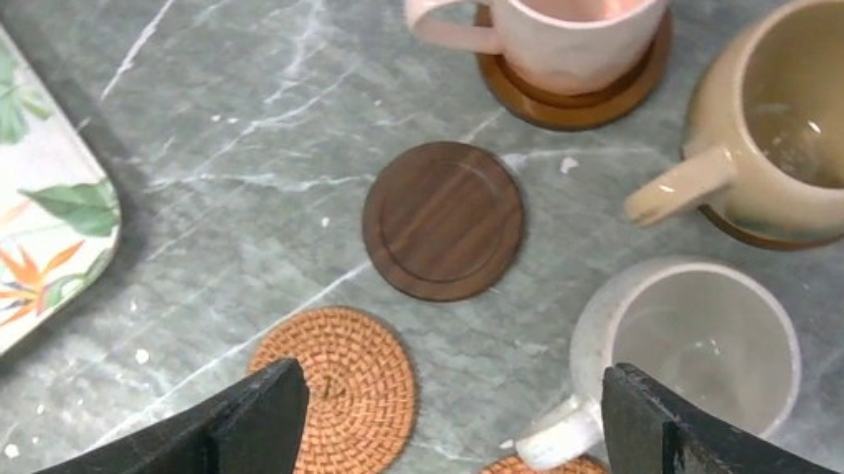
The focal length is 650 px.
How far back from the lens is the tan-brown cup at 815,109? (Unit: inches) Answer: About 12.7 in from the camera.
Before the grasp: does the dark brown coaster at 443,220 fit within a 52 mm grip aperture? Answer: no
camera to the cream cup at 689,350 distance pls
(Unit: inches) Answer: Approximately 13.4 in.
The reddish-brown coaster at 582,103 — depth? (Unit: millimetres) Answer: That's 351 mm.
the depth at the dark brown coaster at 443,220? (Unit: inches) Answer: 14.1 in.
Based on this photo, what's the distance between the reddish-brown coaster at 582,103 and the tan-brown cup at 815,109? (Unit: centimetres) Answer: The distance is about 11.6 cm.
